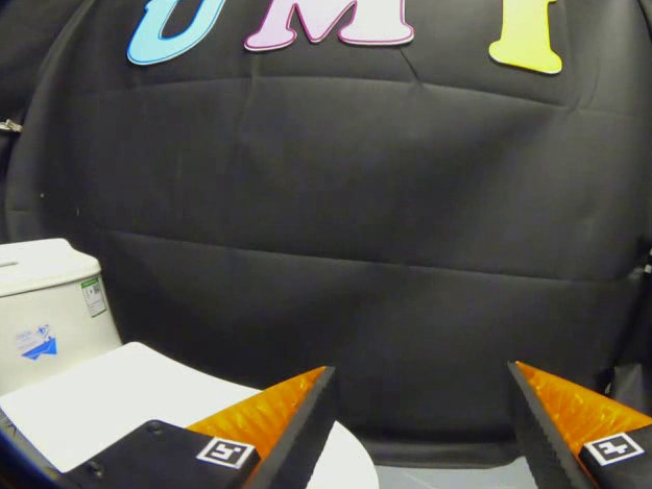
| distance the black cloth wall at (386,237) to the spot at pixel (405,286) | 4.4 inches |
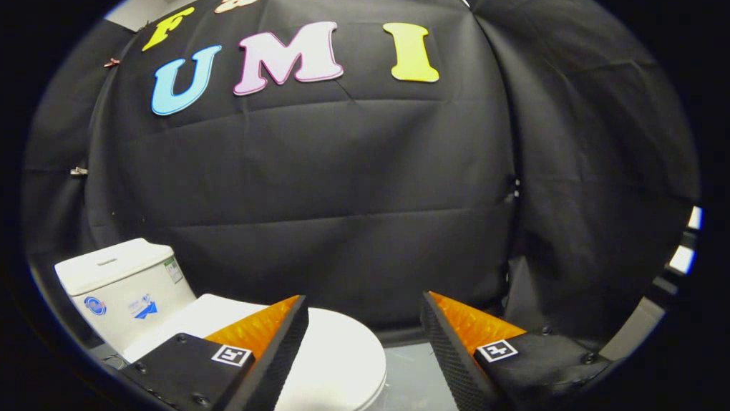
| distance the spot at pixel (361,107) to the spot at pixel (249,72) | 16.6 inches |
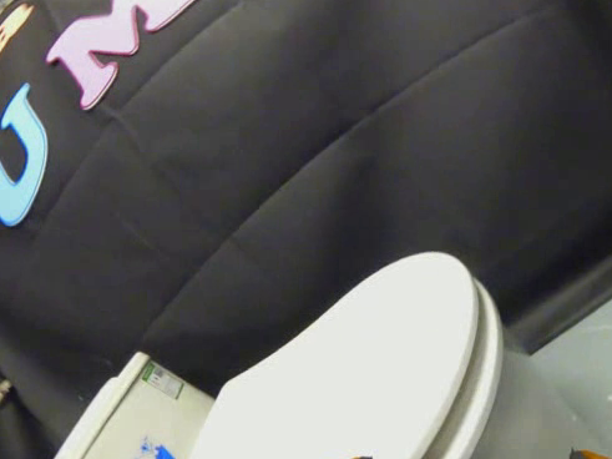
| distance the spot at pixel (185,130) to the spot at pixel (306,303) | 17.7 inches |
